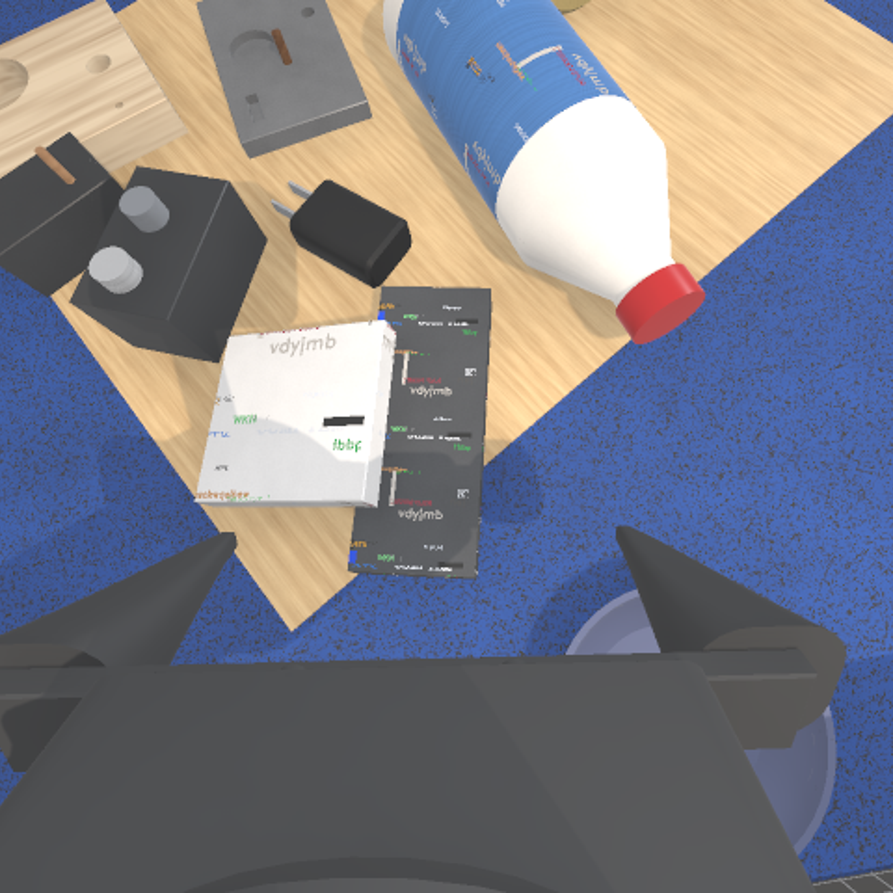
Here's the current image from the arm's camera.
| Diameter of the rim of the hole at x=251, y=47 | 1.0 in |
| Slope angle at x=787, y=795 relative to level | 55 deg |
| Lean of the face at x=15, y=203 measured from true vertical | 90 deg |
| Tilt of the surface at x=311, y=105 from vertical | 90 deg |
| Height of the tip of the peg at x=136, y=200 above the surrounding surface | 0.4 in |
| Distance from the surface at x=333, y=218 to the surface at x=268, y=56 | 4.8 in |
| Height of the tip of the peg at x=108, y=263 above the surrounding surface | 0.3 in |
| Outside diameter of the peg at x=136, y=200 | 0.6 in |
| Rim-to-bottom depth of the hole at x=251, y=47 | 0.2 in |
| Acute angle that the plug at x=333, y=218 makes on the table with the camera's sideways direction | 34 deg |
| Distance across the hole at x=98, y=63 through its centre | 0.5 in |
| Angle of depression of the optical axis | 72 deg |
